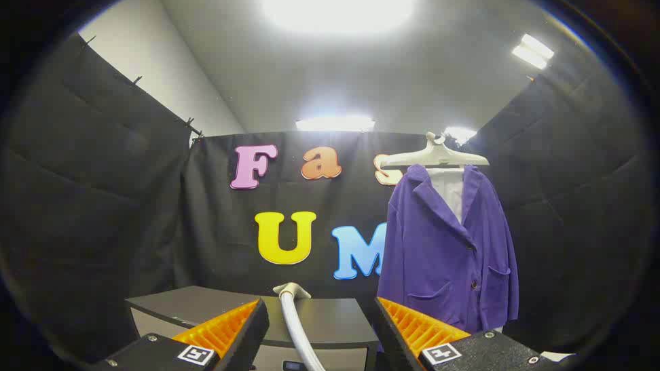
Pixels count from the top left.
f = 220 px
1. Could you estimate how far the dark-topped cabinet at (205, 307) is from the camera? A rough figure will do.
37 cm
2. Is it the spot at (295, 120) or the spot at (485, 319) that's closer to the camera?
The spot at (485, 319)
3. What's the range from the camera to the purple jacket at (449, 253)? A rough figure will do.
49 cm
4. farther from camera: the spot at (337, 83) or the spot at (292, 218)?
The spot at (337, 83)
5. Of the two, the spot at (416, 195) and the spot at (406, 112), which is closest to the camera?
The spot at (416, 195)
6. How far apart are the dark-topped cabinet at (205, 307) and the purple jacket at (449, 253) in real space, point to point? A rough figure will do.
61 cm
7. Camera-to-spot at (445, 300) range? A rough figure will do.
43 cm
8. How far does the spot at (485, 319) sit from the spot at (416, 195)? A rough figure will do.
44 cm
